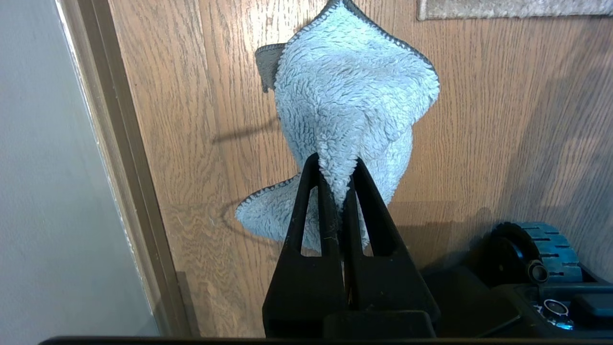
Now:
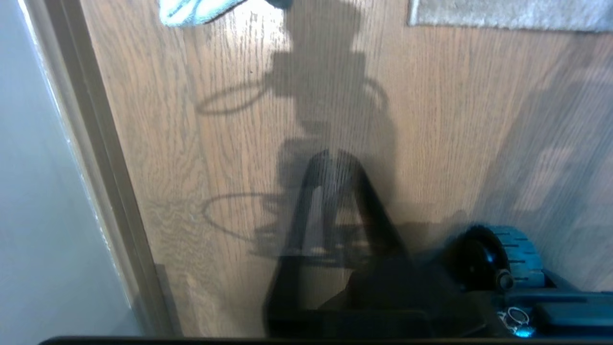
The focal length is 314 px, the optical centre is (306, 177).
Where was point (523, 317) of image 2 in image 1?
[561, 309]
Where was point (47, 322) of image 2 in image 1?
[74, 318]
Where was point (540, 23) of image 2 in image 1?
[551, 9]
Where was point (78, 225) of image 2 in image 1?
[104, 225]
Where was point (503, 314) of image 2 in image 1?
[538, 307]
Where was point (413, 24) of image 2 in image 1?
[422, 18]
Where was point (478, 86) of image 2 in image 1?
[492, 77]
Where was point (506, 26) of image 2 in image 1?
[517, 15]
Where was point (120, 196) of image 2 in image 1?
[144, 199]
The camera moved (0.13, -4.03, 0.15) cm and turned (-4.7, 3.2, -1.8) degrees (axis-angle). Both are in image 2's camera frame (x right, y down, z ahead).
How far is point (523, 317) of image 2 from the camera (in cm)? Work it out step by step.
Same point in image 1: (561, 309)
Lens distortion: small
Without the rotation = (561, 309) rotated by (4.7, -3.2, 1.8) degrees = (523, 282)
Shift in y = 282 − 317 = -35 px
Pixels from centre = 282 − 177 = 105 px
Depth = (focal length × move down − pixels from centre × move ahead) / shift = (314 × (-4.03) − 105 × 0.15) / (-35) = (-1265.42 − 15.75) / (-35) = -1281.17 / (-35) = 36.6 cm
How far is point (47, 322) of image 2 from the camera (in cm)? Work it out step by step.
Same point in image 1: (74, 318)
Lens distortion: small
Without the rotation = (74, 318) rotated by (4.7, -3.2, 1.8) degrees = (50, 286)
Shift in y = 286 − 322 = -36 px
Pixels from centre = 286 − 177 = 109 px
Depth = (focal length × move down − pixels from centre × move ahead) / shift = (314 × (-4.03) − 109 × 0.15) / (-36) = (-1265.42 − 16.35) / (-36) = -1281.77 / (-36) = 35.6 cm
